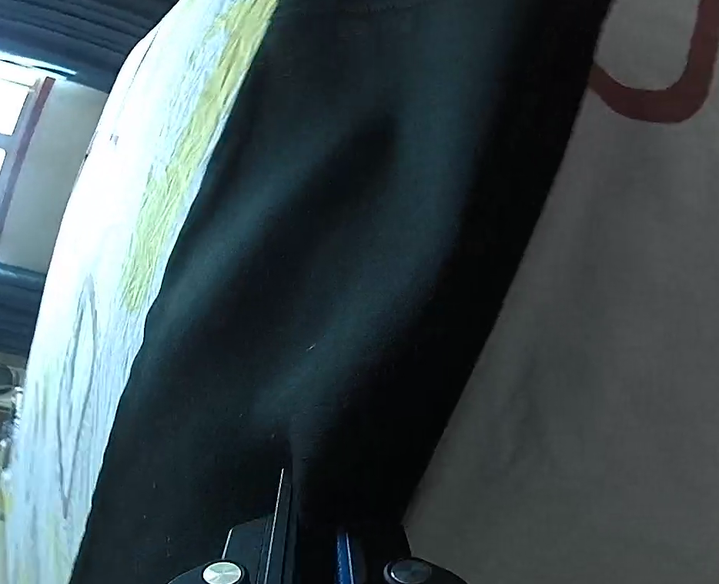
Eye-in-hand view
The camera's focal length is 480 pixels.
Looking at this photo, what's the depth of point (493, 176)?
3.8 in
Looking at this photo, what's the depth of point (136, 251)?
11.2 in
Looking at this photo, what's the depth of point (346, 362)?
4.1 in
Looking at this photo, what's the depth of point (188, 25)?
18.2 in
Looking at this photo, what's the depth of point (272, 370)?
4.9 in
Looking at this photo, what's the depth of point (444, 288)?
3.8 in
